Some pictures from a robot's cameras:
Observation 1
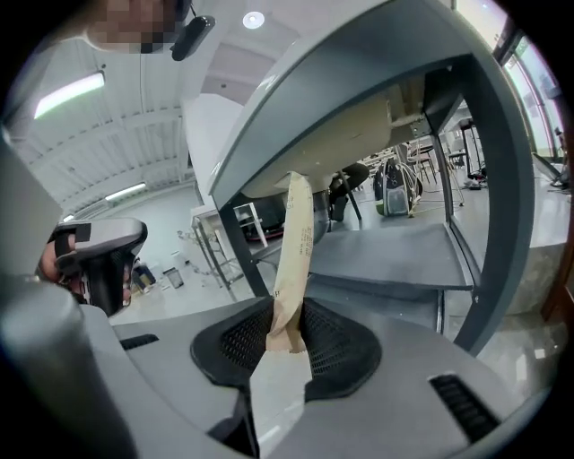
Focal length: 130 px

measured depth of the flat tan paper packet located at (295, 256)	105 mm
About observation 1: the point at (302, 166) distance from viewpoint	256 mm
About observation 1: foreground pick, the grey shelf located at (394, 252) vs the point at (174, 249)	the grey shelf located at (394, 252)
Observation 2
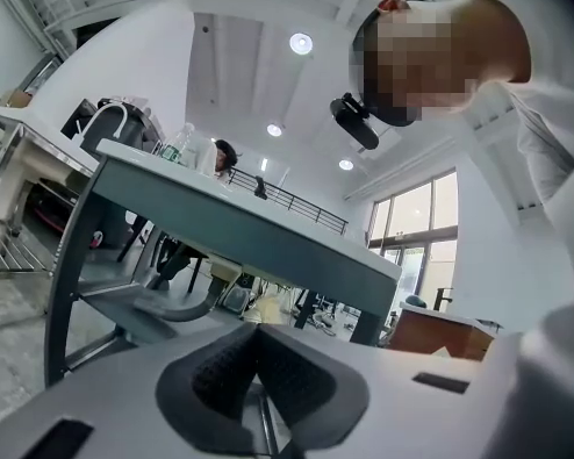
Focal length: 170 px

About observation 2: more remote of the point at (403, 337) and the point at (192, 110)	the point at (192, 110)
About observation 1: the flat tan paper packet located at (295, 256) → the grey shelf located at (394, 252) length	280 mm
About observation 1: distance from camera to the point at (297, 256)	105 mm
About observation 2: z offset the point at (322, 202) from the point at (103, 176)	6715 mm
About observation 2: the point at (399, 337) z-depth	709 mm
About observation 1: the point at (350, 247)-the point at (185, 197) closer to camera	the point at (350, 247)
